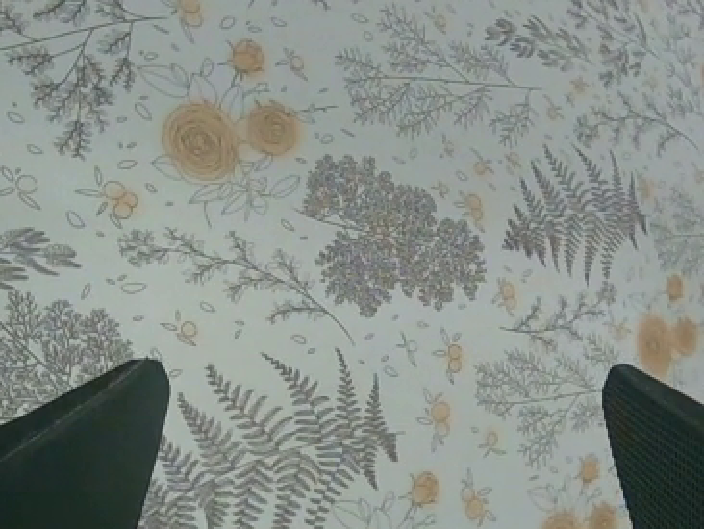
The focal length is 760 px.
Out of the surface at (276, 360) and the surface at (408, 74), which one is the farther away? the surface at (408, 74)
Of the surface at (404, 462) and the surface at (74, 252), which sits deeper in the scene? the surface at (404, 462)
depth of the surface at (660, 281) 56.6 cm
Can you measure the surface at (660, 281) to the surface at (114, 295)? 41.0 cm
